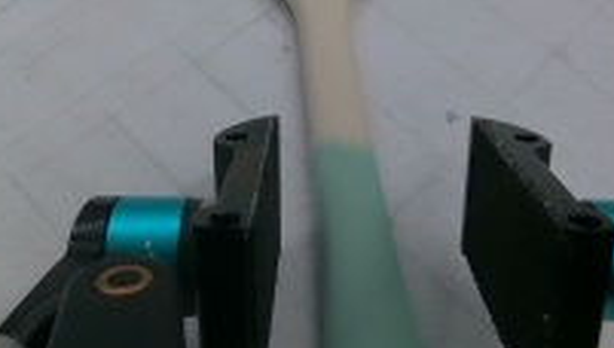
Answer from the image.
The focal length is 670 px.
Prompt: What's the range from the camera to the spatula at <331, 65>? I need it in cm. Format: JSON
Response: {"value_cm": 13.2}

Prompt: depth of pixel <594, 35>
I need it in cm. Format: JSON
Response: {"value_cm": 14.5}

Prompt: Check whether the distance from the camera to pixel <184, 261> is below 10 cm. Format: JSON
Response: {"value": true}

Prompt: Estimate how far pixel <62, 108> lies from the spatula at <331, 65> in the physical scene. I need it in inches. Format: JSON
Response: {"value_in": 2.0}

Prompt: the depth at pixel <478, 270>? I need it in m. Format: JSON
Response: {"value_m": 0.106}

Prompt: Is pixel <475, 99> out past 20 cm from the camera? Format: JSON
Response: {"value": false}

